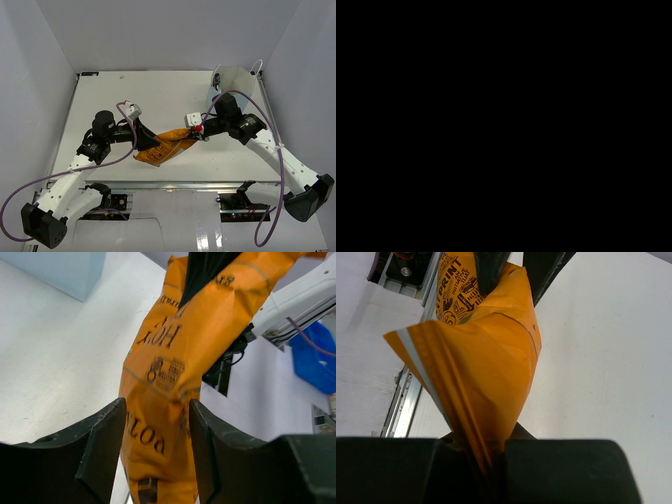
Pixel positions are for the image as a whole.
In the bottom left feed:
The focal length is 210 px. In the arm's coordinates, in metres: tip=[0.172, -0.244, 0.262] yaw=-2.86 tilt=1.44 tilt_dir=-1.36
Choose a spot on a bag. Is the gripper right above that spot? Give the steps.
Bag: pixel (173, 357)
Going straight down, the gripper lands at: (156, 403)
Offset right in the picture: about -0.003 m
Offset up in the picture: about 0.019 m
Picture right, in the arm's axes = (cos(yaw), sin(yaw)) = (cos(-2.86), sin(-2.86)) = (-0.961, -0.278)
Picture up, in the arm's axes = (-sin(yaw), cos(yaw)) = (0.278, -0.961)
Move = offset right * picture right + offset up * picture up = -0.003 * (-0.961, -0.278) + 0.019 * (0.278, -0.961) = (0.008, -0.017) m
Goal = tip + move = (0.172, -0.244) + (0.008, -0.017) = (0.180, -0.261) m
Length of the move = sqrt(0.008^2 + (-0.017)^2) = 0.019 m
Lined up (within 0.02 m)? 0.019 < 0.02, so yes
